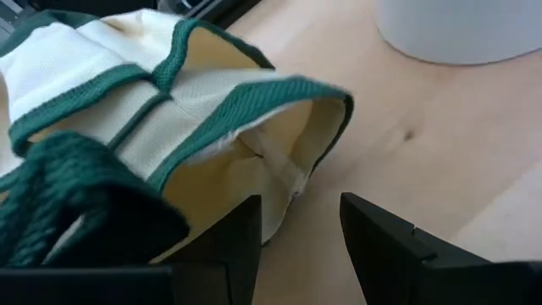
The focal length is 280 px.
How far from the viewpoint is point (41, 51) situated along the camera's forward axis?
0.256ft

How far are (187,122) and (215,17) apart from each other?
0.583ft

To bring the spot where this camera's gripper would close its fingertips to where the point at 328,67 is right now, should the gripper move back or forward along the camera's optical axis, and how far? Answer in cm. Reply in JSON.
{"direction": "forward", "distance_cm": 4.9}

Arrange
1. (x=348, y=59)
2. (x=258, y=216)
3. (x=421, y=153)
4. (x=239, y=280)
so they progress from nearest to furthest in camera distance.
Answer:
(x=239, y=280), (x=258, y=216), (x=421, y=153), (x=348, y=59)

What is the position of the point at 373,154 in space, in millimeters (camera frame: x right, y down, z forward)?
(44, 0, 122)

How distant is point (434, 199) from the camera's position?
4.10 inches

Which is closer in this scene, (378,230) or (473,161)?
(378,230)

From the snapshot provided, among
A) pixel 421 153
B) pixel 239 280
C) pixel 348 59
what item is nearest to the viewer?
pixel 239 280

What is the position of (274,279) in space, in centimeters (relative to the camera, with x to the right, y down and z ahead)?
(0.1, 5.0, 11.1)

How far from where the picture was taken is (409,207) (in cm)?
10.6

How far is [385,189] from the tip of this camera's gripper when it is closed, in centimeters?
3.7

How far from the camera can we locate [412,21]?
0.124m

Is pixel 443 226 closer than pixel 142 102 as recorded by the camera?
No

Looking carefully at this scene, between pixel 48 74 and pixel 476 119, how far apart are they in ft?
0.497

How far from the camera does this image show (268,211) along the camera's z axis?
0.114m

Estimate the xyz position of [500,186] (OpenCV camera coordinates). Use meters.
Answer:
(0.083, 0.011, 0.099)

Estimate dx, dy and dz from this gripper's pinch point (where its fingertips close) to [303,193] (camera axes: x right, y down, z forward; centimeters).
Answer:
(0.4, -0.2, 1.5)

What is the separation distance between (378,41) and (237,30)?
0.108m

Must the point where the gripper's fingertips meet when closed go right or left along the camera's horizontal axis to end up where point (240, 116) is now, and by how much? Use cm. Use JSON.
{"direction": "left", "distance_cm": 1.9}

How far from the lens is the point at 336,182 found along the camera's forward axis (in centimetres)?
12.2

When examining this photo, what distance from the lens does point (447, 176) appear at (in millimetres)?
107

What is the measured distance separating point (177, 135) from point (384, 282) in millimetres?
67

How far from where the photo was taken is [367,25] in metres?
0.162

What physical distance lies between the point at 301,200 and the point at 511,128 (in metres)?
0.088

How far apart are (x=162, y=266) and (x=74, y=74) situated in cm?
6.5

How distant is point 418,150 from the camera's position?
115 millimetres

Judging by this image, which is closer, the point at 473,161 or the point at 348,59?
the point at 473,161
